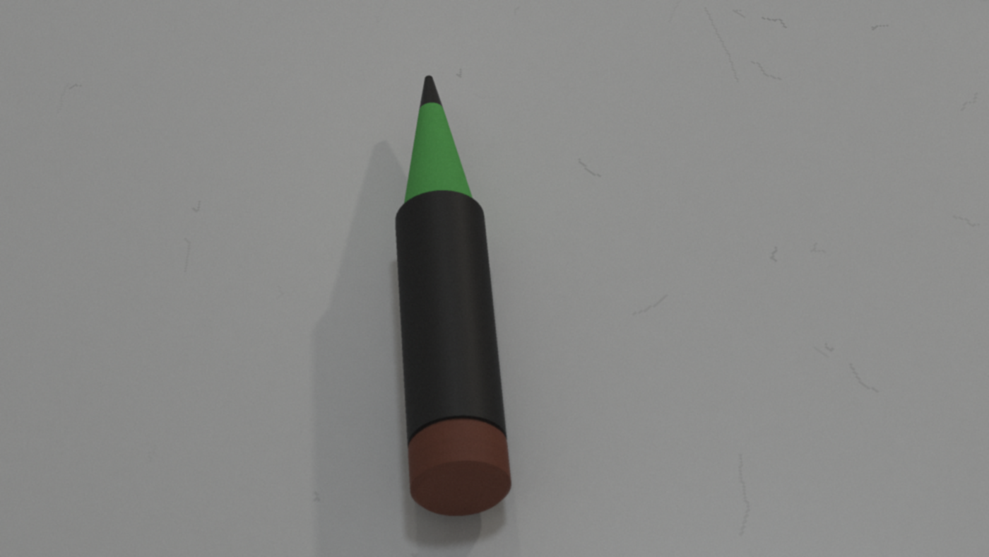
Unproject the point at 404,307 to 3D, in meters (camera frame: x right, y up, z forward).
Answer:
(-0.017, -0.005, 0.299)

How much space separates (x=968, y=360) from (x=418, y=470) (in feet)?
0.348

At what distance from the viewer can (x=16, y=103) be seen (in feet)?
1.163

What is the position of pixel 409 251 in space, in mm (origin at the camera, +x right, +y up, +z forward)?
(-16, 5, 305)

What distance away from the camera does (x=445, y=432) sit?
0.277 meters

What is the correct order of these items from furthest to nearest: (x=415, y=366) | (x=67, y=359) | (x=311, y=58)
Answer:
(x=311, y=58) > (x=67, y=359) > (x=415, y=366)

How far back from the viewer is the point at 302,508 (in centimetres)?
28.9

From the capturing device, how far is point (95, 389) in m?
0.307

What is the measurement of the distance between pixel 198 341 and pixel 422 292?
0.047 meters

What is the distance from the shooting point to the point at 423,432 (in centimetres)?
27.9

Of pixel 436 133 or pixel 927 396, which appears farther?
pixel 436 133

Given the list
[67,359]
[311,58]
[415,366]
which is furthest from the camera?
[311,58]

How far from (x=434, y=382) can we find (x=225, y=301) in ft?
0.184

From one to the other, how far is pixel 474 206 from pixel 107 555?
93 millimetres

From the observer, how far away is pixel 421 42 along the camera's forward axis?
1.186 ft

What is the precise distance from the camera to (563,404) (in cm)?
30.0

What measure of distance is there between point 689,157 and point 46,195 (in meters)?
0.133

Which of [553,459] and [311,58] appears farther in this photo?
[311,58]

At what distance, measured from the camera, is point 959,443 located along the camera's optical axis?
292mm

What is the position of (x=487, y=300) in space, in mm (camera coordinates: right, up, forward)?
(-1, -4, 299)

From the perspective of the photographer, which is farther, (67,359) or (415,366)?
(67,359)

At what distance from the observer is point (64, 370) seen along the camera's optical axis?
0.310 m
